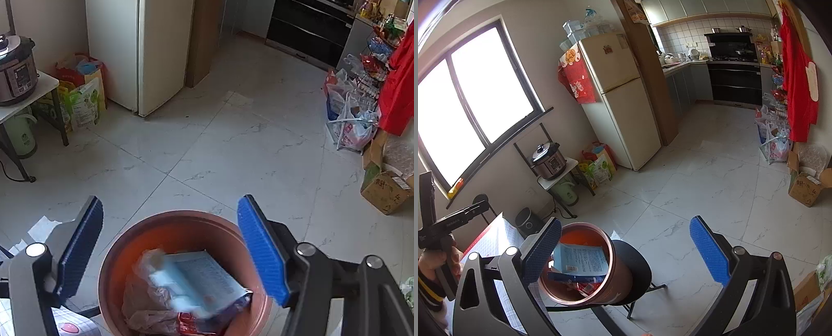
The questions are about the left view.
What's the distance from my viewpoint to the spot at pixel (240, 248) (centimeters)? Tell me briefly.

Approximately 41.2 cm.

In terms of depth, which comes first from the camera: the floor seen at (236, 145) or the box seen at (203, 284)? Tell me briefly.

Closer: the box

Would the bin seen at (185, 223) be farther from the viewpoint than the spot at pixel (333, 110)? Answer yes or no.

No.

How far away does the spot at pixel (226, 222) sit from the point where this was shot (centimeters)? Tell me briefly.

About 41.4 cm.

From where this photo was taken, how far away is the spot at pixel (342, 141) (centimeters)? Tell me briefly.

Maybe 170.5 cm.

